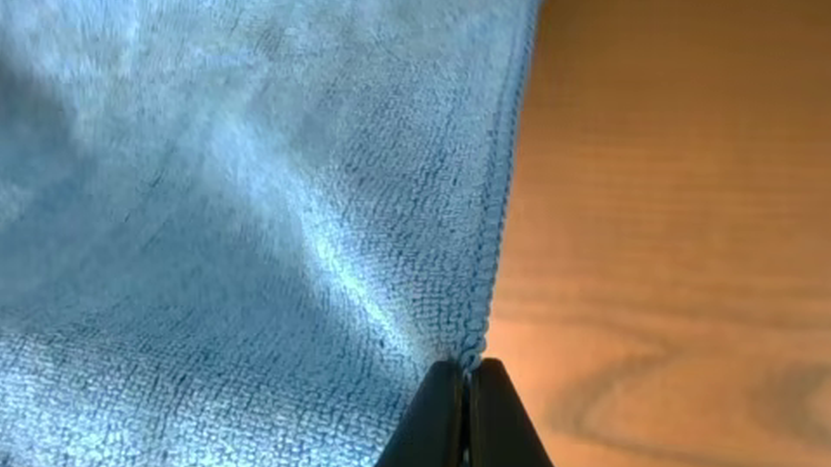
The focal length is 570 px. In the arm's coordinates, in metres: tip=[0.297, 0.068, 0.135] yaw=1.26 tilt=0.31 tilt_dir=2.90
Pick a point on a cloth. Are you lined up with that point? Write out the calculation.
Cloth: pixel (219, 63)
Where the gripper would land: (472, 238)
Gap right in the image ~ -0.107 m
Gap up in the image ~ 0.074 m
Image right, in the arm's axes = (cos(yaw), sin(yaw)) = (cos(1.26), sin(1.26)) = (0.306, 0.952)
Image up, in the arm's axes = (-sin(yaw), cos(yaw)) = (-0.952, 0.306)
Move = gap right * image right + gap up * image up = -0.107 * (0.306, 0.952) + 0.074 * (-0.952, 0.306) = (-0.103, -0.079) m
Target = tip + move = (0.297, 0.068) + (-0.103, -0.079) = (0.194, -0.011) m
Length of the move = sqrt((-0.103)**2 + (-0.079)**2) = 0.130 m
Lined up (within 0.02 m)? 0.130 >= 0.02, so no
